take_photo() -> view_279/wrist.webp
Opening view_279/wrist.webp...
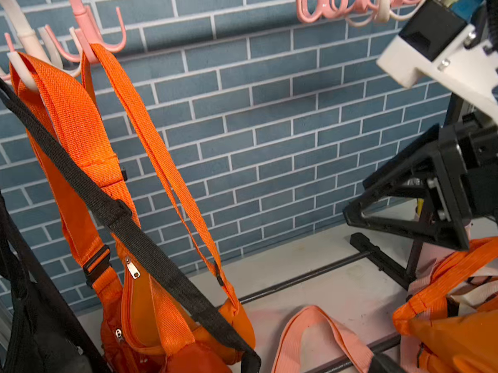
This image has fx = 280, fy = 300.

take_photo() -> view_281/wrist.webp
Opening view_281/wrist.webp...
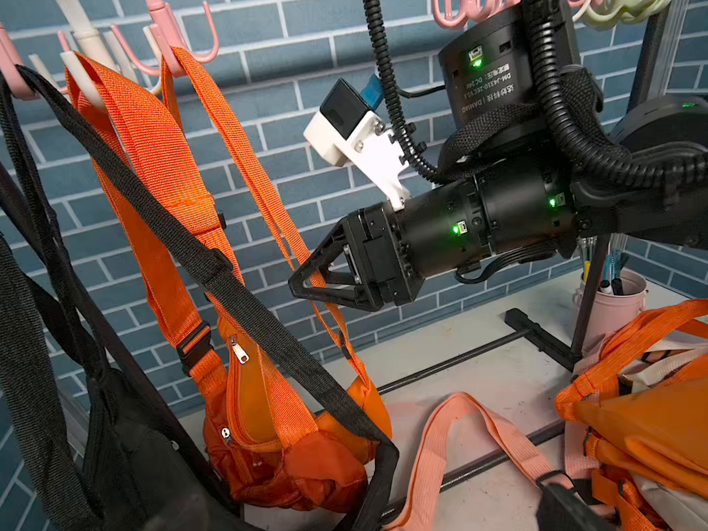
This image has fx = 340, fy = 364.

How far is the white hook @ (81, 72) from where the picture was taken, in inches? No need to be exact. 8 in
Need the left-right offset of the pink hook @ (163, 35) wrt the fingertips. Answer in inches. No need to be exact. left: 6 in
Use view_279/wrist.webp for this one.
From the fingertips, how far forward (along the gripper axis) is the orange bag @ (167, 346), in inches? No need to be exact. 6 in
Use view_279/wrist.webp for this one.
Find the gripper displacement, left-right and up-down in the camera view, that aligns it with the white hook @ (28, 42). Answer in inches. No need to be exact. left: 7 in, then up: 4 in
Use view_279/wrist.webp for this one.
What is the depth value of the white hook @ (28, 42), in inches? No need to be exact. 10 in
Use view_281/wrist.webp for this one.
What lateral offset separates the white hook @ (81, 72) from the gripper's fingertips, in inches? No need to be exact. left: 7 in
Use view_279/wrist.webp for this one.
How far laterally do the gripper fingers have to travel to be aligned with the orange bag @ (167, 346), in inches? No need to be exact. left: 3 in
